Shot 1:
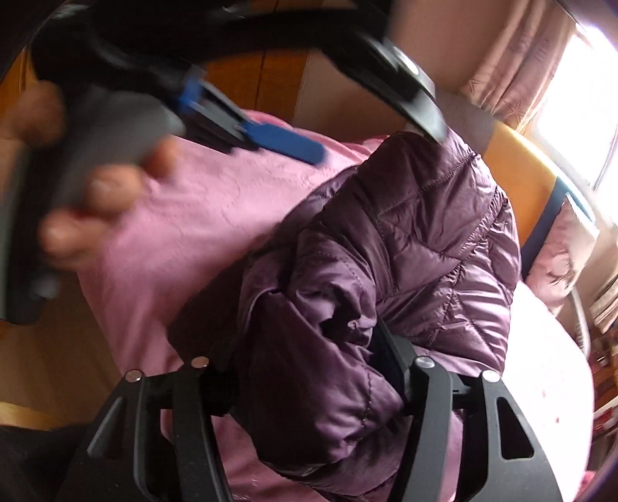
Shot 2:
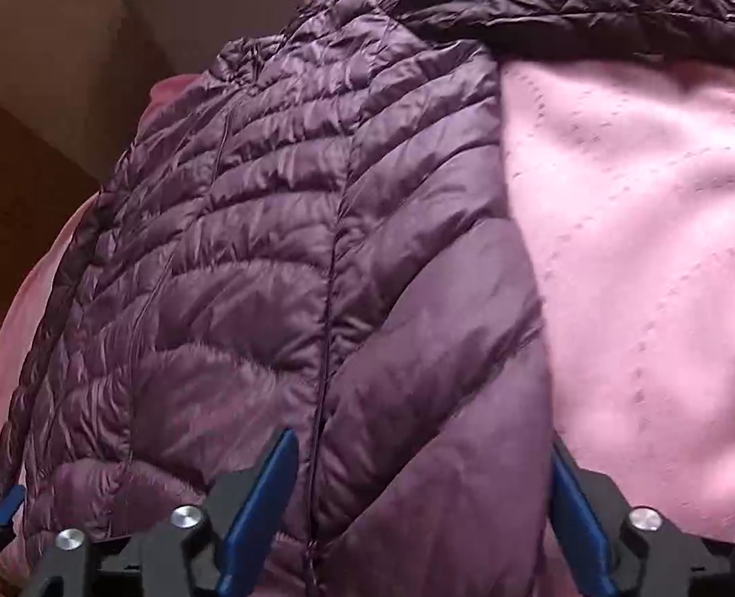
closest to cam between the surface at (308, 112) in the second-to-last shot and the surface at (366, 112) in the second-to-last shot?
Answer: The closer one is the surface at (366, 112) in the second-to-last shot.
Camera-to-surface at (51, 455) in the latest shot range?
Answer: About 0.24 m from the camera.
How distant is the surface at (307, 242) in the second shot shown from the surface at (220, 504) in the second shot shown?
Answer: Roughly 0.13 m in a straight line.
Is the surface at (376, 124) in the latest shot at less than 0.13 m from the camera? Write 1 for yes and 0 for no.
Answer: 0
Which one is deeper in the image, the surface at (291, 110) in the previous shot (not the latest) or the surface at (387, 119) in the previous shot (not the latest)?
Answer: That's the surface at (291, 110) in the previous shot (not the latest).
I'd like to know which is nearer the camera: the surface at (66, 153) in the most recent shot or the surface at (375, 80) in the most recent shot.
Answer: The surface at (375, 80) in the most recent shot is the nearer one.
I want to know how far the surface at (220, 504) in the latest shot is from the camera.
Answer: 0.08 m.
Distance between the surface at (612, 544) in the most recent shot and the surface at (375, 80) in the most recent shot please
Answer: Estimated: 0.26 m.
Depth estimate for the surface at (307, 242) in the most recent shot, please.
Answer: Somewhere near 0.19 m.
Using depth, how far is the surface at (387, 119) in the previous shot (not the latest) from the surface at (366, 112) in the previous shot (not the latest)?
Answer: 0.15 m or so.
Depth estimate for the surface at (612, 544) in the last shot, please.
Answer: 0.06 m, roughly.
